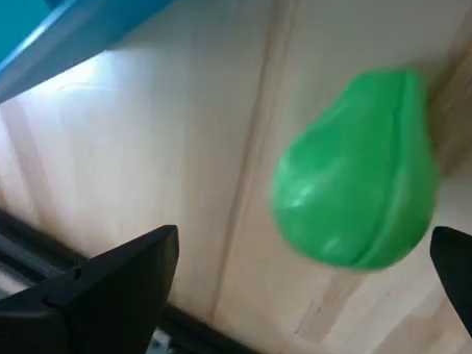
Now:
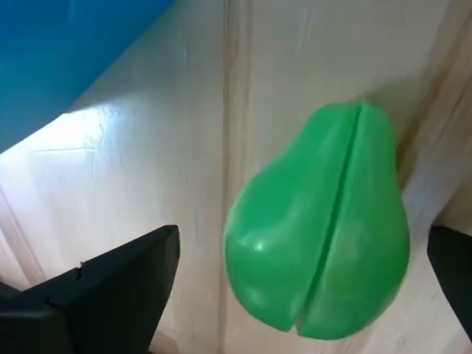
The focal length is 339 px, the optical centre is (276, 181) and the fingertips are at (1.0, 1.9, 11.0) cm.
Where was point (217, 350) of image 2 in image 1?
[214, 292]
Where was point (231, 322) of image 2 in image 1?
[233, 262]
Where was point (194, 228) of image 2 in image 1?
[210, 177]
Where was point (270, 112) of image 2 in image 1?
[304, 73]
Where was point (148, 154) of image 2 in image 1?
[178, 100]
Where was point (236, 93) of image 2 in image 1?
[275, 52]
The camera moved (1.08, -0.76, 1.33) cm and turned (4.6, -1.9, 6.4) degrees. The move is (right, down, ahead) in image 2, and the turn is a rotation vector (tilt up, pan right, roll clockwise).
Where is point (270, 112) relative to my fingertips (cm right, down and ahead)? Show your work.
Match in image 1: (304, 73)
Lens distortion: small
Corrected for the turn = (304, 73) rotated by (-4.6, 1.9, -6.4) degrees = (304, 99)
Shift in x = 304 - 270 = 34 px
Pixels from centre = 304 - 276 = 28 px
Depth = (focal length · move right - pixels from centre · move ahead) / shift = (339 · 1.08 - 28 · 1.33) / 34 = (366.12 - 37.24) / 34 = 328.88 / 34 = 9.7 cm
Right of the camera = (x - centre x) · depth / focal length = (270 - 276) · 9.7 / 339 = -0.2 cm
Down from the camera = (y - centre y) · depth / focal length = (112 - 181) · 9.7 / 339 = -2.0 cm
Offset = (right, down, depth) - fingertips = (-0.2, -2.0, 9.7) - (1.0, 1.9, 11.0) = (-1.2, -3.9, -1.3) cm
Would the fingertips close on that exact spot? no
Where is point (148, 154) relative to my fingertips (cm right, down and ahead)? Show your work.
Match in image 1: (178, 100)
Lens distortion: small
Corrected for the turn = (178, 100) rotated by (-4.6, 1.9, -6.4) degrees = (185, 139)
Shift in x = 185 - 148 = 37 px
Pixels from centre = 185 - 276 = -91 px
Depth = (focal length · move right - pixels from centre · move ahead) / shift = (339 · 1.08 - (-91) · 1.33) / 37 = (366.12 - (-121.03)) / 37 = 487.15 / 37 = 13.2 cm
Right of the camera = (x - centre x) · depth / focal length = (148 - 276) · 13.2 / 339 = -5.0 cm
Down from the camera = (y - centre y) · depth / focal length = (154 - 181) · 13.2 / 339 = -1.1 cm
Offset = (right, down, depth) - fingertips = (-5.0, -1.1, 13.2) - (1.0, 1.9, 11.0) = (-6.0, -3.0, 2.2) cm
Would the fingertips close on that exact spot? no
